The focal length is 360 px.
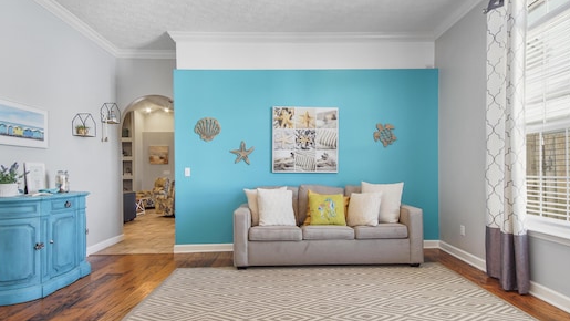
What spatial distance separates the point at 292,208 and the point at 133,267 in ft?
6.38

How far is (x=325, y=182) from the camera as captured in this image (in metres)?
4.94

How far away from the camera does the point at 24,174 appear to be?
349 centimetres

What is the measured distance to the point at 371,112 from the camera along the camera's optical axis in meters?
4.93

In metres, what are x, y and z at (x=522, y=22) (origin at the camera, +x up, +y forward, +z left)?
(1.18, 3.00, -2.04)

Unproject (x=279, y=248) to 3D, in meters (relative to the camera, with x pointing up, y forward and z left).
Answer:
(-0.97, 3.98, 0.06)

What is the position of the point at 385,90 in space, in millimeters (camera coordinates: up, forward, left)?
(978, 4930, -1403)

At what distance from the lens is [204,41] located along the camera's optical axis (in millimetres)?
4902

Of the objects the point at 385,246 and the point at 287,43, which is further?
the point at 287,43

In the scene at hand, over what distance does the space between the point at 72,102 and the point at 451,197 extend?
487cm

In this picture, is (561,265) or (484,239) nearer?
(561,265)

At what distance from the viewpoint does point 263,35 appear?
4.86 metres

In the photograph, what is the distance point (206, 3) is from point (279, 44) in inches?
49.7

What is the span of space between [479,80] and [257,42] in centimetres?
283

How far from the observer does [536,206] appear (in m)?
3.08

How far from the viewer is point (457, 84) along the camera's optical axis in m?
4.31

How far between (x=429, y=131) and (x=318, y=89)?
1.65 metres

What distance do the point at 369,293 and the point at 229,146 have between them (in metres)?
2.69

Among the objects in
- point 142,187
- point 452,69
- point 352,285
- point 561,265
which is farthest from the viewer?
point 142,187

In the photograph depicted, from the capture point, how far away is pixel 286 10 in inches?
163

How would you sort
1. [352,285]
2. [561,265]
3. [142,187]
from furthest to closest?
[142,187] → [352,285] → [561,265]

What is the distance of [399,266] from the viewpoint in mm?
4021

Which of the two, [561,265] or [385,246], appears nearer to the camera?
[561,265]
